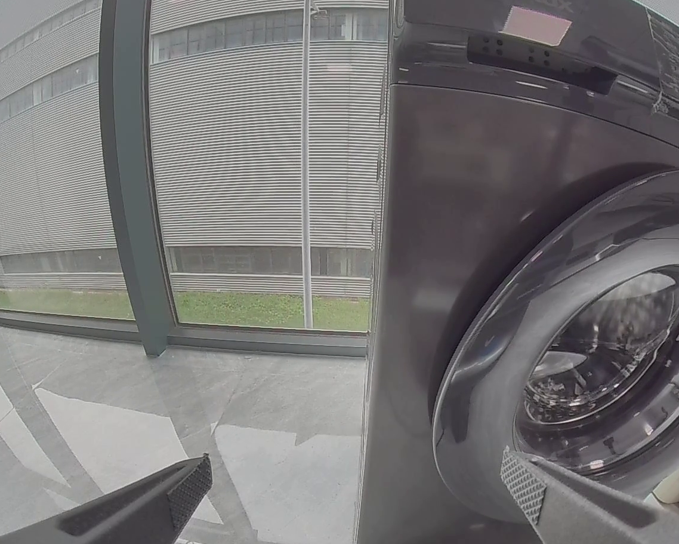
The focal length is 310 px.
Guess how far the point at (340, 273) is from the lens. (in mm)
1048 millimeters
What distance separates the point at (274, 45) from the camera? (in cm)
81.2 centimeters
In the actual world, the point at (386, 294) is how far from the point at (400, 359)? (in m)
0.065 meters
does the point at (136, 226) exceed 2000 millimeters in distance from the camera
no
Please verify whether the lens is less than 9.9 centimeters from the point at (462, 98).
no
